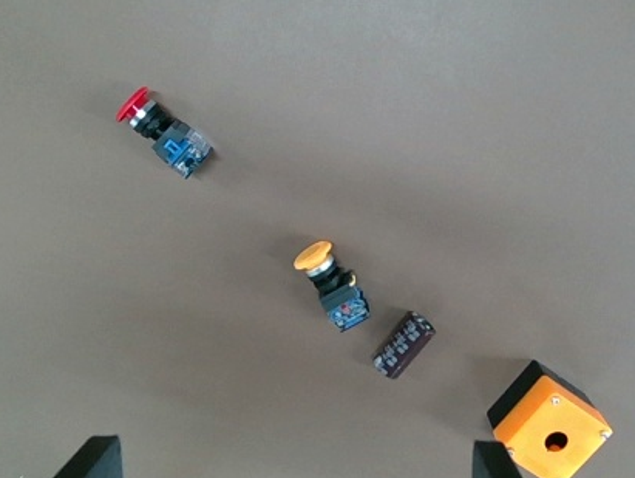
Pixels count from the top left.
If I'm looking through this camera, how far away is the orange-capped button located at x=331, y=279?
54.1 centimeters
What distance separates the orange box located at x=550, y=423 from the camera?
52.7 centimeters
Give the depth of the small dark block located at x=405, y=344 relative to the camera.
55.5 centimeters
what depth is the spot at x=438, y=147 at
52.9 centimeters
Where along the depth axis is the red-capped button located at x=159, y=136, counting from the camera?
51.2 centimeters
